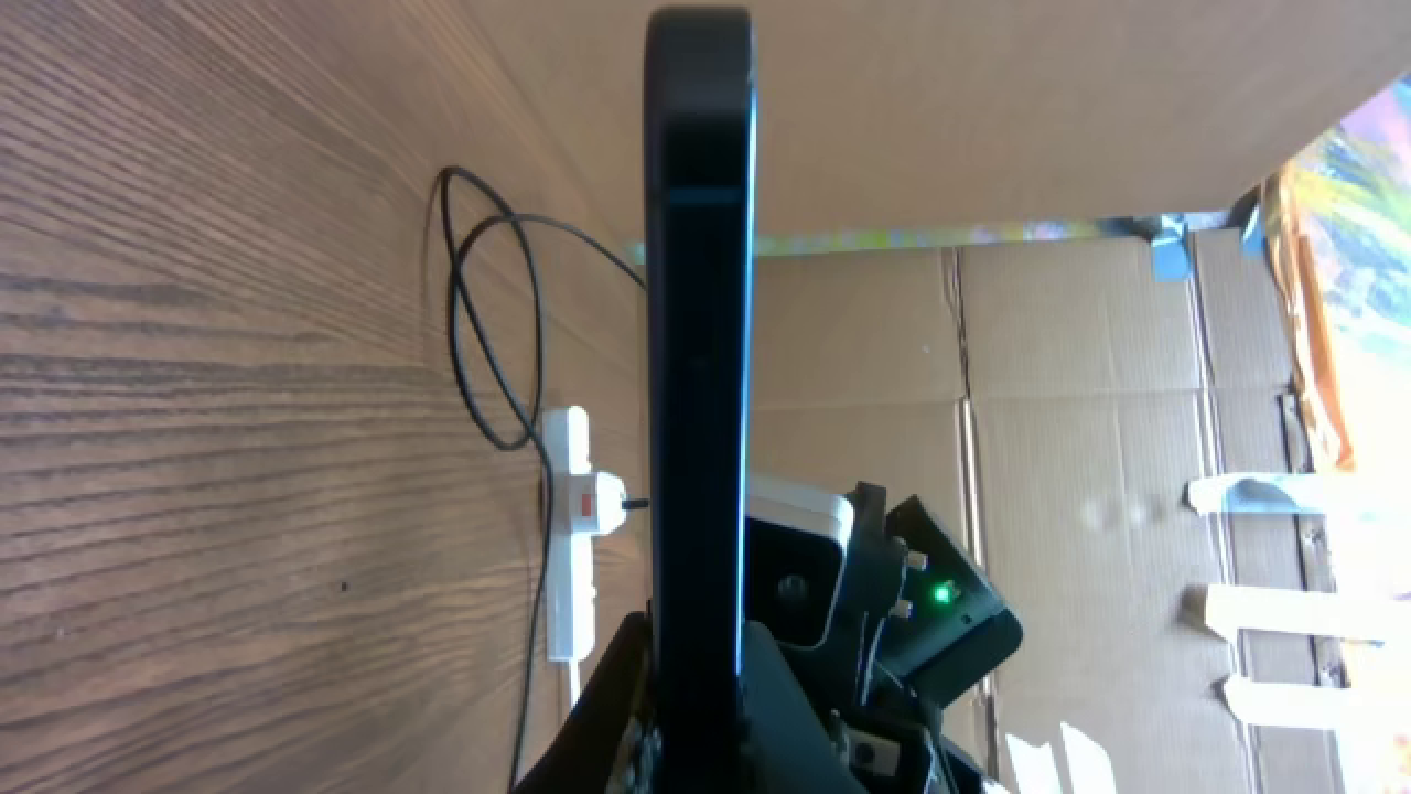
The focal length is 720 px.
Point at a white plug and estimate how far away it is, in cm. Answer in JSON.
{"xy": [589, 492], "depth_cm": 56.8}
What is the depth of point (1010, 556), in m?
0.921
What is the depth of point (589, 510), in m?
0.566
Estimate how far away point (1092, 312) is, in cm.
94.1
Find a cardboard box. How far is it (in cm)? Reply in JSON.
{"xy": [1017, 382], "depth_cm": 94.5}
